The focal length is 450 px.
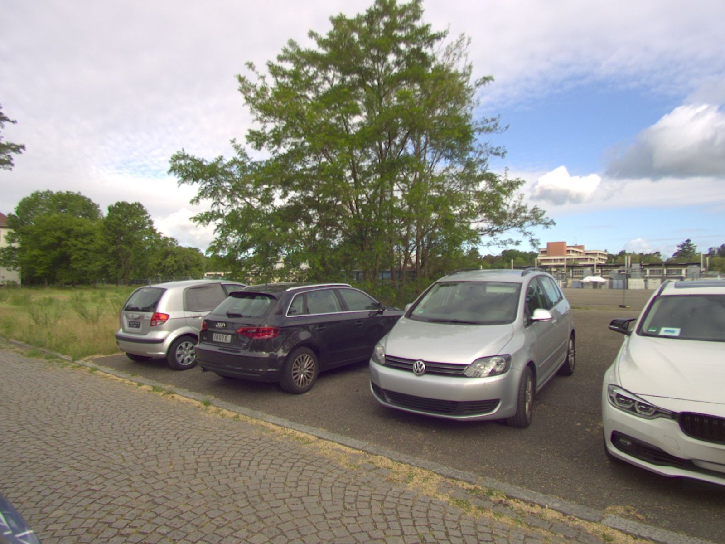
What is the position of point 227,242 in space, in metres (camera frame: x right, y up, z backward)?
(-3.19, 0.67, -10.51)

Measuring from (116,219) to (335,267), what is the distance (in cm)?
5259

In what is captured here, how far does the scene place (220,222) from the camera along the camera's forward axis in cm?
1098

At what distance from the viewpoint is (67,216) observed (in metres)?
77.1

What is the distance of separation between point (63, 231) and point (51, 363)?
2627 inches

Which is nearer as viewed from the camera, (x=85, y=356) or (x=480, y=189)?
(x=85, y=356)

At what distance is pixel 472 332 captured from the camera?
193 inches

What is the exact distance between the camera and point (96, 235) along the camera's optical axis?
6449 cm

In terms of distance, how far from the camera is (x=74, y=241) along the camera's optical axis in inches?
2431

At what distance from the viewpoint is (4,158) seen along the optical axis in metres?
52.4

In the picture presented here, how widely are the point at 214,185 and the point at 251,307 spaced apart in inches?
261

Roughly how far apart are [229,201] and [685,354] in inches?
437

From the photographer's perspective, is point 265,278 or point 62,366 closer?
point 62,366

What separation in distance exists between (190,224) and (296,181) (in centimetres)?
309

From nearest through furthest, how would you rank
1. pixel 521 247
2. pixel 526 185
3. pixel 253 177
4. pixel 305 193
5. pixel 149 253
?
1. pixel 305 193
2. pixel 253 177
3. pixel 521 247
4. pixel 526 185
5. pixel 149 253

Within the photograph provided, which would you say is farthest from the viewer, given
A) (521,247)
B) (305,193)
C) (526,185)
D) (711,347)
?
(526,185)

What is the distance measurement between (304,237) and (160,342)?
5.62 meters

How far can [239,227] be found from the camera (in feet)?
36.0

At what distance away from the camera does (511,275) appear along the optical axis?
5.97 metres

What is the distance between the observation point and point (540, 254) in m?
16.3

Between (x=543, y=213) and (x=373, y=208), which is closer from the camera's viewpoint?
(x=373, y=208)

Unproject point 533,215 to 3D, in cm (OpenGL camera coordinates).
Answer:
(661, 215, -1777)

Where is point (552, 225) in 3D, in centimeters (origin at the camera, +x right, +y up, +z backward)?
(625, 149, -1515)
